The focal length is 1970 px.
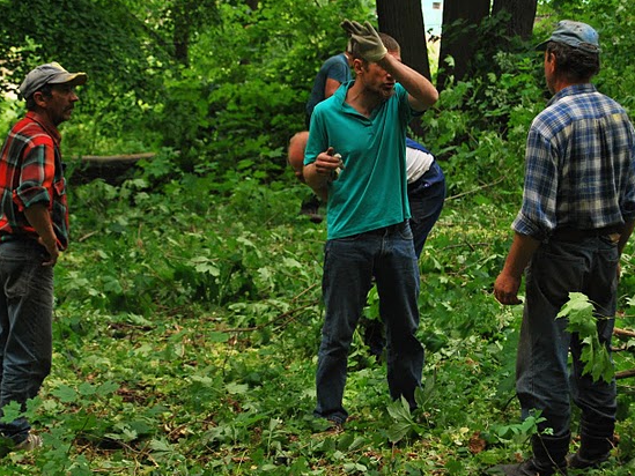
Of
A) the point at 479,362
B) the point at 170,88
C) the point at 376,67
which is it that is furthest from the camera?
the point at 170,88

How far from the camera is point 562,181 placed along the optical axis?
26.0 ft

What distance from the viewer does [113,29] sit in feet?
75.1

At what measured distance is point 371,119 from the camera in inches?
380

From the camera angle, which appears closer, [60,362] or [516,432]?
[516,432]

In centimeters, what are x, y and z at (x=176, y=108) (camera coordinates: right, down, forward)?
(-196, -181, 2739)

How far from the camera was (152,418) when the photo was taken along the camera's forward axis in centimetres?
1085

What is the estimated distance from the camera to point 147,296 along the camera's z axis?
15968mm

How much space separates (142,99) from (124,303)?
7727 mm

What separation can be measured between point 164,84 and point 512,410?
18.1 m

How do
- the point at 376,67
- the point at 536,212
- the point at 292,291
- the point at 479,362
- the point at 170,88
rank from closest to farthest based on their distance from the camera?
the point at 536,212, the point at 376,67, the point at 479,362, the point at 292,291, the point at 170,88

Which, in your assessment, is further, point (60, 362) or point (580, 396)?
point (60, 362)

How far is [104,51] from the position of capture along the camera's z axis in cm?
2212

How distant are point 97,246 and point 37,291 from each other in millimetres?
10232

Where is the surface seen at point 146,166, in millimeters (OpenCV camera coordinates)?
(-2140, -889, 24669)

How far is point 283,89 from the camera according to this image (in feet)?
91.8

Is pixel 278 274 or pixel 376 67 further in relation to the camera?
pixel 278 274

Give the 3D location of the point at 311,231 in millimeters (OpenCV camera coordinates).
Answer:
(-54, -59, 18438)

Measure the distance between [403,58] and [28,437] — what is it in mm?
13572

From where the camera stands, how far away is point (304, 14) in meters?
28.6

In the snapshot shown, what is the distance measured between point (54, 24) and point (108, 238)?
2668mm

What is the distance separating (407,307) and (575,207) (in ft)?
6.41

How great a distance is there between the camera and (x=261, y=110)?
2849 centimetres
